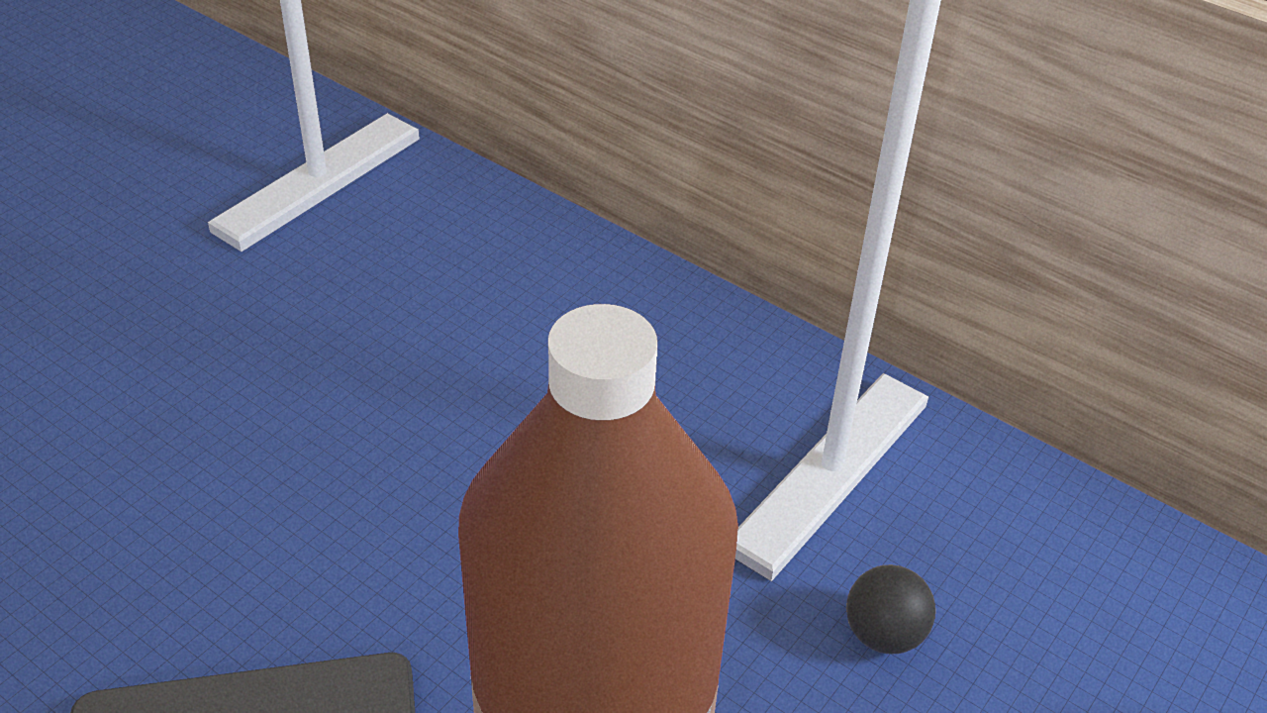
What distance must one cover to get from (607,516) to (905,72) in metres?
0.27

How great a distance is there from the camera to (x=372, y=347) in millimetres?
821

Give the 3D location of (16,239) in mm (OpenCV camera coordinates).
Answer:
(-393, -75, 881)

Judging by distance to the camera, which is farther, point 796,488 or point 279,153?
point 279,153

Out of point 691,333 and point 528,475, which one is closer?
point 528,475

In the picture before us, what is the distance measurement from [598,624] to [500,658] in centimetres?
4.5

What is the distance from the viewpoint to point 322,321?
2.742 feet

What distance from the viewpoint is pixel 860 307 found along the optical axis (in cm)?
66.4

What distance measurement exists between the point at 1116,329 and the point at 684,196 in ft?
1.04

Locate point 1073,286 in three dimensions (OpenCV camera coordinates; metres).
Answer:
(0.262, -0.042, 0.823)

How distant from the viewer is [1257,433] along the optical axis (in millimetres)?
800

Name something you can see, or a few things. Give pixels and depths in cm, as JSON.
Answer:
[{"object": "bottle", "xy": [597, 541], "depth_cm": 39.5}]

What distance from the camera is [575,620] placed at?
40.3cm

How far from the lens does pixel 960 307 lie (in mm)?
887

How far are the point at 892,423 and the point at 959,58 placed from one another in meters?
0.21

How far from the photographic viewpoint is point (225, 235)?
2.881ft

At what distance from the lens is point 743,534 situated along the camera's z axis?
71.4 centimetres

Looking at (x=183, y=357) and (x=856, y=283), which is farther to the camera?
(x=183, y=357)
